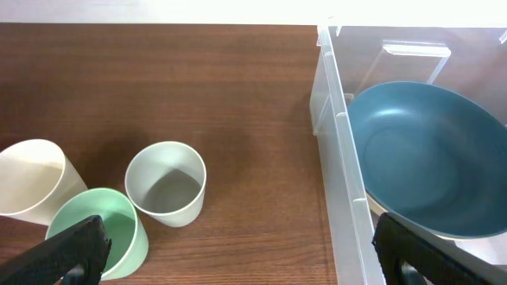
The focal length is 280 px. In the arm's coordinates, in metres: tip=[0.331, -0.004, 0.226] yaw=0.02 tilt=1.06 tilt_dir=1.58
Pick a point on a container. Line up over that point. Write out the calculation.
Container: at (461, 59)
Going straight down, the gripper lands: below the image
Offset right in the image: about 0.298 m
Offset up in the image: about 0.269 m
Image right, in the arm's axes = (cos(yaw), sin(yaw)) = (cos(0.02), sin(0.02)) = (1.000, 0.020)
Image up, in the arm's axes = (-sin(yaw), cos(yaw)) = (-0.020, 1.000)
Move = offset right * image right + offset up * image up = 0.298 * (1.000, 0.020) + 0.269 * (-0.020, 1.000) = (0.293, 0.275) m
Goal = tip + move = (0.331, -0.004) + (0.293, 0.275) = (0.624, 0.271) m
Length of the move = sqrt(0.293^2 + 0.275^2) = 0.402 m
Already lined up (within 0.02 m)? 0.402 >= 0.02, so no
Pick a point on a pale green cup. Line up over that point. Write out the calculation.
Pale green cup: at (102, 201)
Going straight down, the gripper lands: below the image
Offset right in the image: about -0.135 m
Offset up in the image: about 0.071 m
Image right, in the arm's axes = (cos(yaw), sin(yaw)) = (cos(0.02), sin(0.02)) = (1.000, 0.020)
Image up, in the arm's axes = (-sin(yaw), cos(yaw)) = (-0.020, 1.000)
Move = offset right * image right + offset up * image up = -0.135 * (1.000, 0.020) + 0.071 * (-0.020, 1.000) = (-0.136, 0.068) m
Goal = tip + move = (0.331, -0.004) + (-0.136, 0.068) = (0.195, 0.064) m
Length of the move = sqrt((-0.136)^2 + 0.068^2) = 0.152 m
Already lined up (within 0.02 m)? 0.152 >= 0.02, so no
